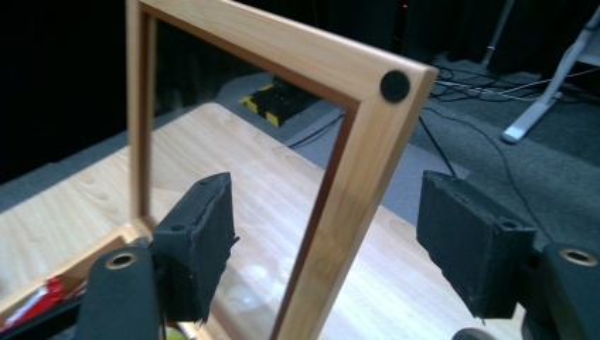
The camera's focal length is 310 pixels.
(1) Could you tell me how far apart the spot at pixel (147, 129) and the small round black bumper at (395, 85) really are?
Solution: Approx. 22.1 centimetres
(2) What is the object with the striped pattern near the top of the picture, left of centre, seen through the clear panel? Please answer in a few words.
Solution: A black and yellow striped object
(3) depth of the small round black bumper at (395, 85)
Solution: Approx. 10.5 centimetres
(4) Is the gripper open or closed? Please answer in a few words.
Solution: The gripper is open.
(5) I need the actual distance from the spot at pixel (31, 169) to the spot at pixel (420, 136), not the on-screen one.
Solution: Approx. 176.3 centimetres
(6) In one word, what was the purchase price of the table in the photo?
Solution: Unknown
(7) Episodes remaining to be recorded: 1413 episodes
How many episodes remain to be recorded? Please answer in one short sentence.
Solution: There are 1413 episodes remaining to be recorded.
